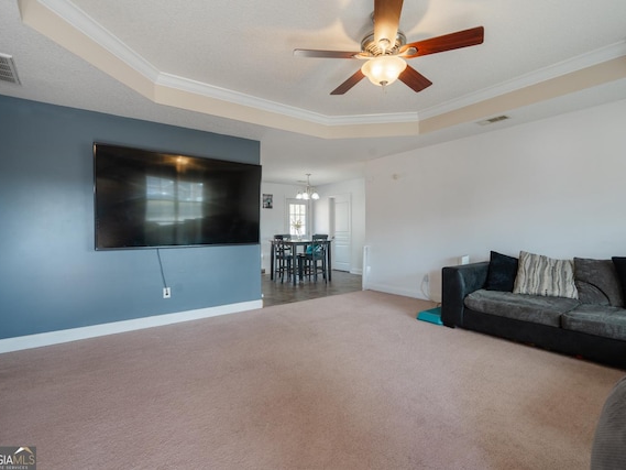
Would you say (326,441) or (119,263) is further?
(119,263)

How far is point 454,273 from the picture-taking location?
339 centimetres

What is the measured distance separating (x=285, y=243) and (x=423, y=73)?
14.4 feet

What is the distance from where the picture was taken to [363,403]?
1.94 meters

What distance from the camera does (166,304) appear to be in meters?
3.72

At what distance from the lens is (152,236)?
356 centimetres

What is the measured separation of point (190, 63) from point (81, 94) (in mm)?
1076

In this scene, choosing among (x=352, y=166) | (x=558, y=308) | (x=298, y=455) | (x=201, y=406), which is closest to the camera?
(x=298, y=455)

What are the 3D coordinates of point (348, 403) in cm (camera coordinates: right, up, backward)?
(23, -110, -194)

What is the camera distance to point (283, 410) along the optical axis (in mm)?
1886

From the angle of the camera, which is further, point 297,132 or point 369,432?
point 297,132

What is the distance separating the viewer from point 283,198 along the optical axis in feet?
28.6

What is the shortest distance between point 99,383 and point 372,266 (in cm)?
450

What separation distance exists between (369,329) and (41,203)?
370 centimetres

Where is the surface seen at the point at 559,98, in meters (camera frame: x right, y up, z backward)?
(2.52, 1.39, -2.98)

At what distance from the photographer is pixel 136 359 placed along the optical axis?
2.69 m

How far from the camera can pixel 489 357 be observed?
2.64 metres

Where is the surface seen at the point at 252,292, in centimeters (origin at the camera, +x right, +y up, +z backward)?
(-89, -84, -438)

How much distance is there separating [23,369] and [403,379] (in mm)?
3108

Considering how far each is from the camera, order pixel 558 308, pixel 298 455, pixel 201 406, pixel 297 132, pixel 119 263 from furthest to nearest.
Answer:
pixel 297 132 → pixel 119 263 → pixel 558 308 → pixel 201 406 → pixel 298 455

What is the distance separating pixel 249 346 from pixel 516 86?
3.96 m

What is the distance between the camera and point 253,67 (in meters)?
2.96

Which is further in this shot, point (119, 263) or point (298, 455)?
point (119, 263)
